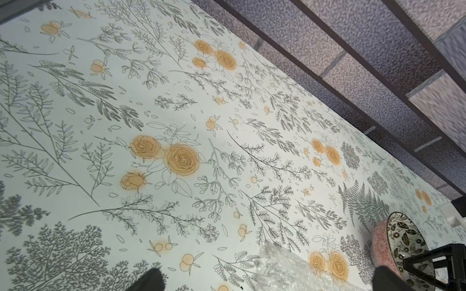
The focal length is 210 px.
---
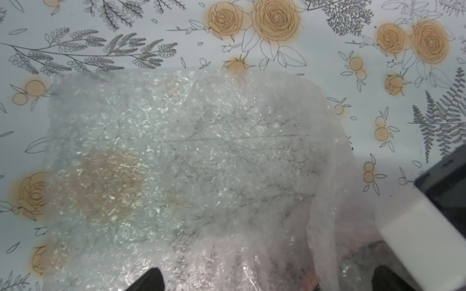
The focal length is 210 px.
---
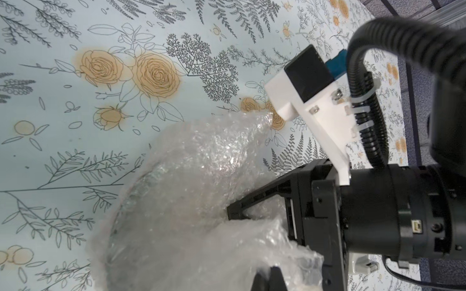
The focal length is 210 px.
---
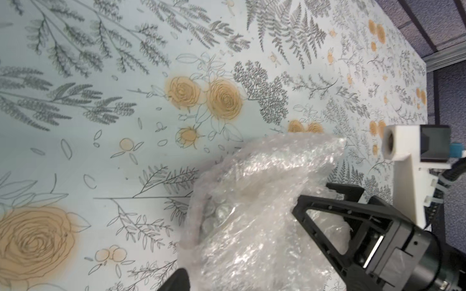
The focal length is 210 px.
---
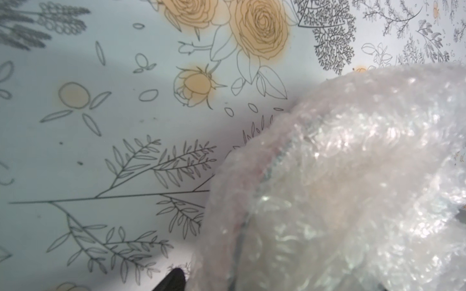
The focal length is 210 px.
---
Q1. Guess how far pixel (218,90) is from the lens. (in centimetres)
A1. 11.9 centimetres

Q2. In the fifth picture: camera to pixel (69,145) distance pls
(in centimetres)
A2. 9.5 centimetres

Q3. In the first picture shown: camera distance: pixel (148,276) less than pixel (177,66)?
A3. yes

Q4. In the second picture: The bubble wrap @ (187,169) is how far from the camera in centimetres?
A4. 16.4 centimetres

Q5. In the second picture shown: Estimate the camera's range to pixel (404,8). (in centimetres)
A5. 18.1 centimetres

